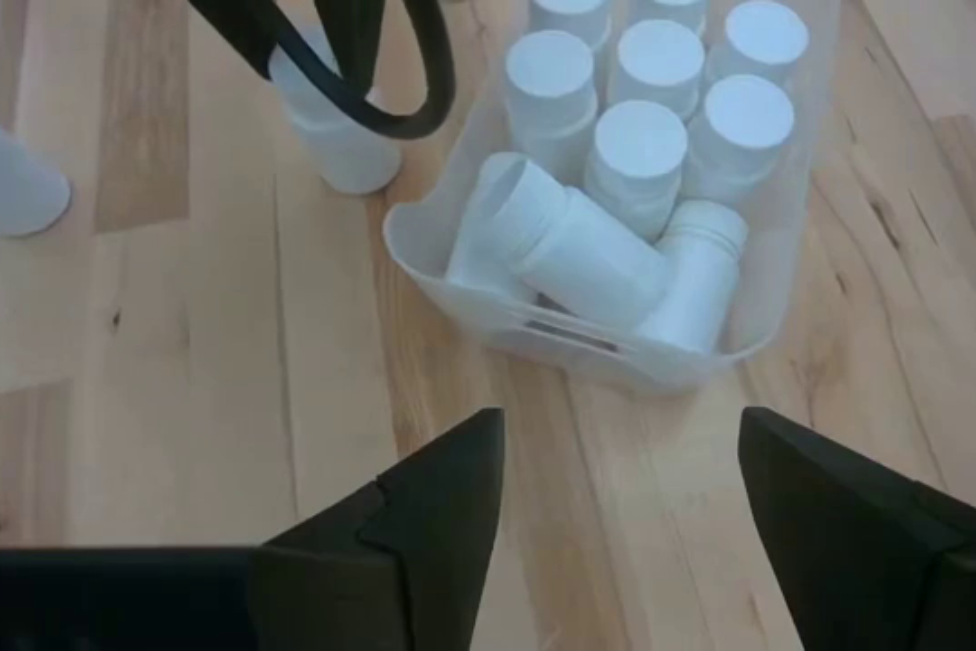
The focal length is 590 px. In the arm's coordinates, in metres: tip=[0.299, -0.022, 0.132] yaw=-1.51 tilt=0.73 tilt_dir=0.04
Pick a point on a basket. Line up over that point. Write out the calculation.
Basket: pixel (528, 340)
Where the gripper would land: (587, 501)
Offset right in the picture: about -0.027 m
Offset up in the picture: about 0.069 m
Picture right, in the arm's axes = (cos(yaw), sin(yaw)) = (cos(-1.51), sin(-1.51)) = (0.061, -0.998)
Picture up, in the arm's axes = (-sin(yaw), cos(yaw)) = (0.998, 0.061)
Move = offset right * picture right + offset up * picture up = -0.027 * (0.061, -0.998) + 0.069 * (0.998, 0.061) = (0.067, 0.031) m
Target = tip + move = (0.299, -0.022) + (0.067, 0.031) = (0.366, 0.009) m
Distance to move = sqrt(0.067^2 + 0.031^2) = 0.074 m
Lined up already (within 0.02 m)? 0.074 >= 0.02, so no
